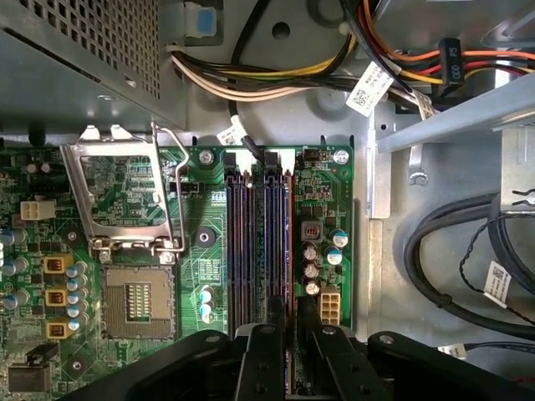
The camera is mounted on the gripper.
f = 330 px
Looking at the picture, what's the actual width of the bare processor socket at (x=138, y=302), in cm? 3.9
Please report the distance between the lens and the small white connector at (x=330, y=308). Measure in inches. 6.6
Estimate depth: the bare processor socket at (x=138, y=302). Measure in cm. 18.3
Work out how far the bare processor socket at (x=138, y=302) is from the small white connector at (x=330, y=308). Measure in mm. 105
